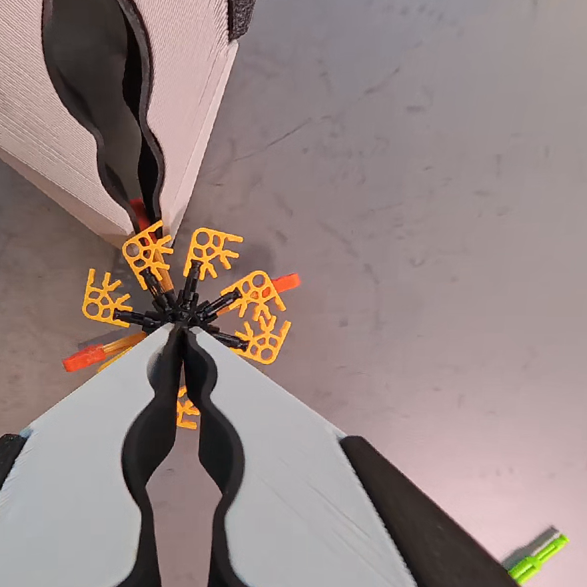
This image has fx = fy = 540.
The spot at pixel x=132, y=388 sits 0.10 m from the camera.
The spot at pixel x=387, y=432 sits 0.20 m from the camera.
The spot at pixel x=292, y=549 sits 0.07 m from the camera.
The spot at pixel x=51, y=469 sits 0.08 m from the camera.
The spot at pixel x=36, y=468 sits 0.08 m from the camera.
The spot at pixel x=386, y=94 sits 0.19 m from the camera.
